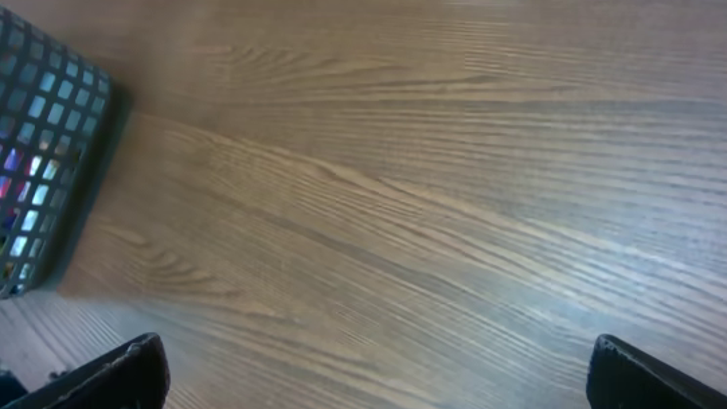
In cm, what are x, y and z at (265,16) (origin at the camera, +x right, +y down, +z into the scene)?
(-13.0, -24.9, 57.6)

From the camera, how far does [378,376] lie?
0.384 metres

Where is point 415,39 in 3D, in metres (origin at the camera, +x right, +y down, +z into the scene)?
(0.055, -0.172, 0.451)

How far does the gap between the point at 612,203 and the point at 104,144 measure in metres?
0.655

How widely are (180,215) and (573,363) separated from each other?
46.8 centimetres

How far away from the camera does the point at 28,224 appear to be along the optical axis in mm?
588

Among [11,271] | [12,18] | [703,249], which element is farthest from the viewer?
[11,271]

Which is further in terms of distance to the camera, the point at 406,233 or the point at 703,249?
the point at 406,233

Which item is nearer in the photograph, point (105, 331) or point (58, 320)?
point (105, 331)

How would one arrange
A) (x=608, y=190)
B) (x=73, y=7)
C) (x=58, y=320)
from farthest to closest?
(x=73, y=7) > (x=58, y=320) > (x=608, y=190)

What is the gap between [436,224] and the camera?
39.2cm

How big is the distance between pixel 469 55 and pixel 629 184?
0.614 ft

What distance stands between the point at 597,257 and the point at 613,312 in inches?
1.61

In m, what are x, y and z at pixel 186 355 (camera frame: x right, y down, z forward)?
(-0.200, 0.171, 0.499)

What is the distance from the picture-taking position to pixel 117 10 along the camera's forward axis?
0.778m

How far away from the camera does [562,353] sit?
0.320 metres

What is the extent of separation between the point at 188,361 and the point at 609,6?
1.806 ft

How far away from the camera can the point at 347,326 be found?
410 millimetres

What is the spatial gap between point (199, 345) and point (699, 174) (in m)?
0.498

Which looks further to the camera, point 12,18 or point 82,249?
point 82,249

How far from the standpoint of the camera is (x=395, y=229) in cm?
41.0

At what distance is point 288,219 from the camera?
475mm

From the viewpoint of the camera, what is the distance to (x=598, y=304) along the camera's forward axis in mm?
315
